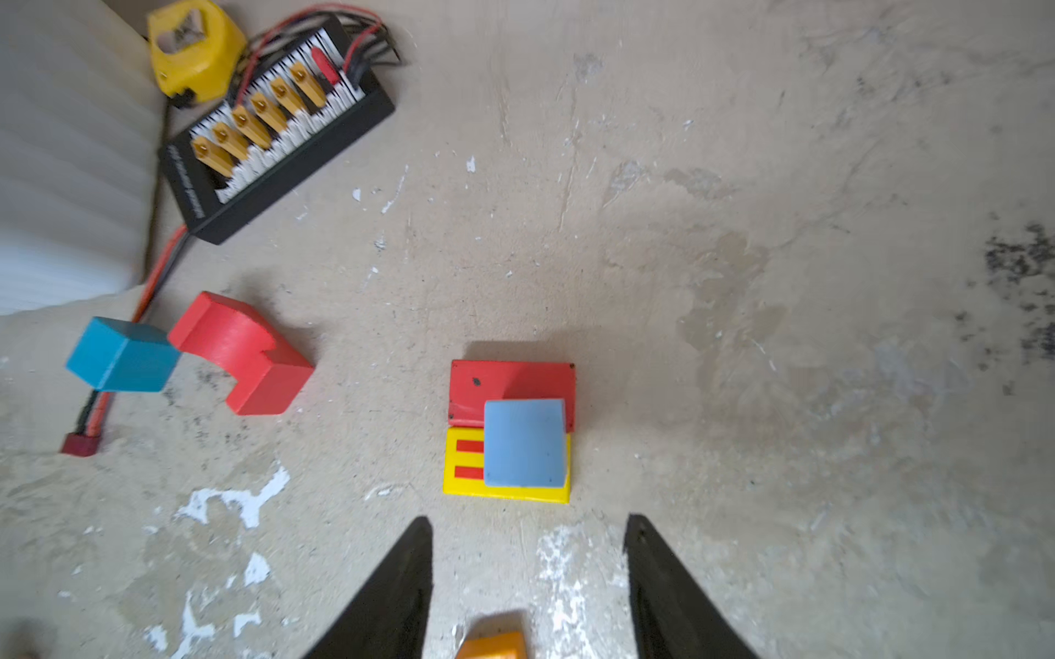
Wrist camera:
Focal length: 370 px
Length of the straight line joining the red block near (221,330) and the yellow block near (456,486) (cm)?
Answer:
15.1 centimeters.
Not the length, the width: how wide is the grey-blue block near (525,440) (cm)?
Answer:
3.1 centimeters.
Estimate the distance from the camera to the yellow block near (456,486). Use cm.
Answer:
17.0 centimeters.
